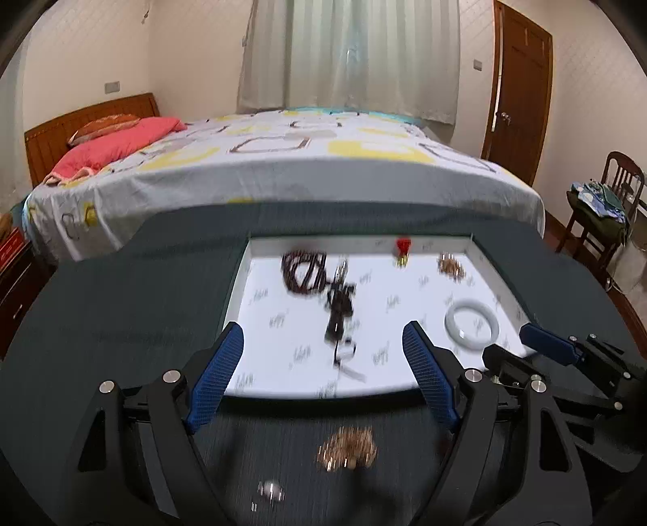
Prompt: How far into the scene is the bed at (324, 170), counting from the camera in mm? Leave out the unit.
Response: 494

Prompt: The red knot charm at (402, 249) is how far from the camera in mm? Leave out the unit.
Response: 320

Prompt: depth of the dark tasselled pendant at (340, 310)
I need it in mm. Leave out the unit.
Response: 248

Prompt: More than 200 mm between the camera and the white-lined tray at (238, 283)?
Response: yes

Prompt: The gold brooch at (451, 265) — depth in mm? Leave out the unit.
Response: 305

Prompt: Does the spot at pixel (391, 162) or the spot at pixel (193, 291) sit farther from the camera?
Response: spot at pixel (391, 162)

